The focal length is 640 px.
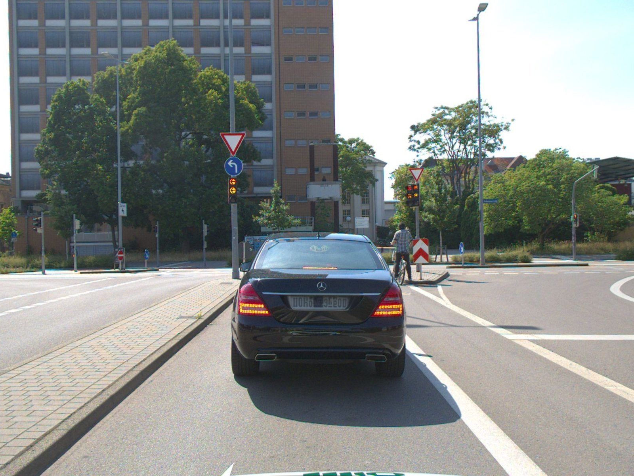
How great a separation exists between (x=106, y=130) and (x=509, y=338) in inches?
2076

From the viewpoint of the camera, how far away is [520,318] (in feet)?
39.0

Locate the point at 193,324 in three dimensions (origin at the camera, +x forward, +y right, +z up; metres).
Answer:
(10.09, -1.93, -1.29)

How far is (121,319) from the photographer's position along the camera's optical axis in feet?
35.1

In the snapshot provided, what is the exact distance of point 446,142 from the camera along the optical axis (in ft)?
253

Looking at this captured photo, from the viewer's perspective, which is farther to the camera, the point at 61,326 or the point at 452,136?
the point at 452,136

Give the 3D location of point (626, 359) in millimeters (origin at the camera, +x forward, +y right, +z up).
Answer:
(8021, 3883, -1451)

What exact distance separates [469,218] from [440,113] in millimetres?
13014

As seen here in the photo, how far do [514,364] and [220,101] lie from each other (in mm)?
55052

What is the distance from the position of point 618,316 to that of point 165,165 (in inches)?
1947

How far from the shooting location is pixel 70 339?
31.3ft

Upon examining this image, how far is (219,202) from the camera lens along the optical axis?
195ft

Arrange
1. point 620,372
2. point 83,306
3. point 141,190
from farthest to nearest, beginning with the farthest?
point 141,190 → point 83,306 → point 620,372

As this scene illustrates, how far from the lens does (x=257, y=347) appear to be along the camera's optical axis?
19.4 feet

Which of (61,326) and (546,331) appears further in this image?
(61,326)

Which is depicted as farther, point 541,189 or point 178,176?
point 178,176

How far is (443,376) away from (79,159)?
55599mm

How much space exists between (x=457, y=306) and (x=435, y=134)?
6570cm

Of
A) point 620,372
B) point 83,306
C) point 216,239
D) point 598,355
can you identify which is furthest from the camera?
point 216,239

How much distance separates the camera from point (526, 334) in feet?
32.8

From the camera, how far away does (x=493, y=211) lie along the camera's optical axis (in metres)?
53.0

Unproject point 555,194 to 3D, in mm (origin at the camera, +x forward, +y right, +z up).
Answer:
(48505, 18119, 3101)

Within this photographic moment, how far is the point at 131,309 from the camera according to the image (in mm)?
13407
